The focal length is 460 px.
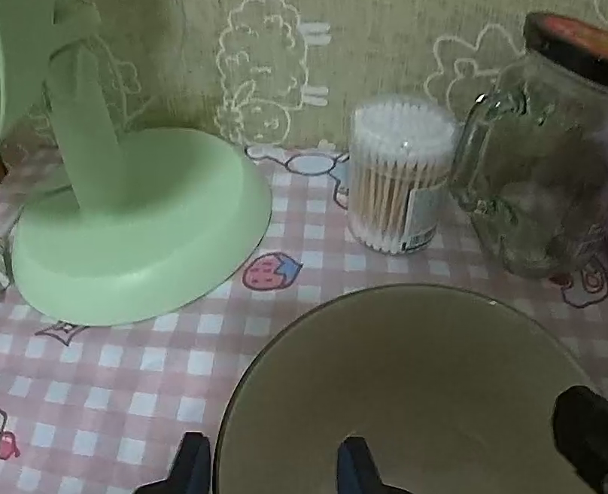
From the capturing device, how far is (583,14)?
0.23 metres

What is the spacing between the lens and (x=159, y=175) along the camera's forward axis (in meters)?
0.28

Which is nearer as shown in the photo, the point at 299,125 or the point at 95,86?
the point at 95,86

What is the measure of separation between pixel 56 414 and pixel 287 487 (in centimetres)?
13.4

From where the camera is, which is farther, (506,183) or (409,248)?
(409,248)

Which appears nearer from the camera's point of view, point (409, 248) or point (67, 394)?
point (67, 394)

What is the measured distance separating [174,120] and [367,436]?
28.0 centimetres

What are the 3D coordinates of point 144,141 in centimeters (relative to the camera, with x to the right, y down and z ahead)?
(-11.2, -7.8, 31.2)

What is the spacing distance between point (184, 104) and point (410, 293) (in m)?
0.25

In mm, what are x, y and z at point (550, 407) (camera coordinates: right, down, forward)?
(84, 50, 134)

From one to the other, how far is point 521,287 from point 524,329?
115 mm

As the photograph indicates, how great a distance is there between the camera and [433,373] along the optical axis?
0.498ft

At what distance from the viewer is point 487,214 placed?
0.810 ft

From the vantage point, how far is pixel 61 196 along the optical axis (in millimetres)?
273

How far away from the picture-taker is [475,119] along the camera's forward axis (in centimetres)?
20.9

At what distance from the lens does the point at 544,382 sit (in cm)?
13.6

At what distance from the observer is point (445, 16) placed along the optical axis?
25.8 centimetres

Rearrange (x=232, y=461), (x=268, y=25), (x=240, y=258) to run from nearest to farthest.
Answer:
(x=232, y=461) < (x=240, y=258) < (x=268, y=25)

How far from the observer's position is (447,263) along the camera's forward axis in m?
0.26

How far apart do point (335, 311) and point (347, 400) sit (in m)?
0.03

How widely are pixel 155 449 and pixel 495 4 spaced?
0.31m

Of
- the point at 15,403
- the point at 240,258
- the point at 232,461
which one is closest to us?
the point at 232,461

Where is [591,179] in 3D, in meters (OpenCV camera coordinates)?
(0.144, -0.040, 0.200)
